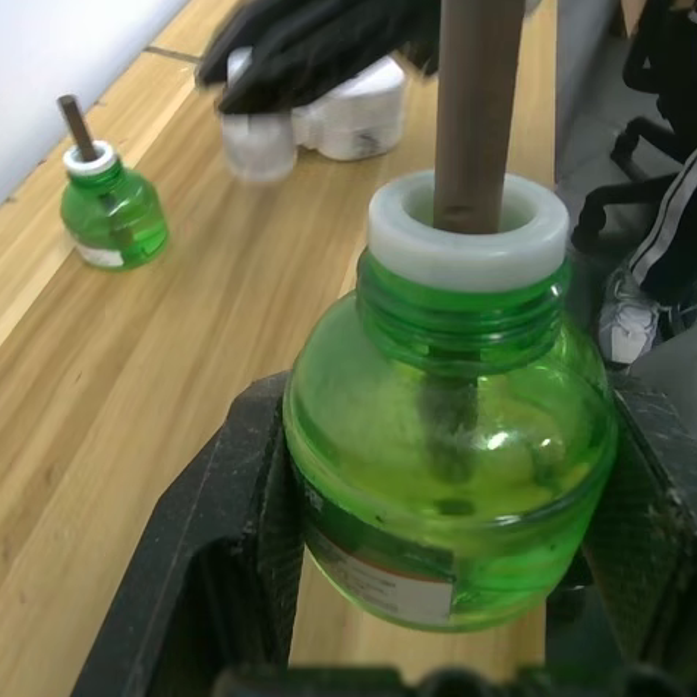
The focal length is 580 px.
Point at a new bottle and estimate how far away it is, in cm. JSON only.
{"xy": [447, 448], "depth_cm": 6.3}
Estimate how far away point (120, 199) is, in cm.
25.9
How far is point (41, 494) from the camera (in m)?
0.205
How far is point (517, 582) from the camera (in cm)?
6.9
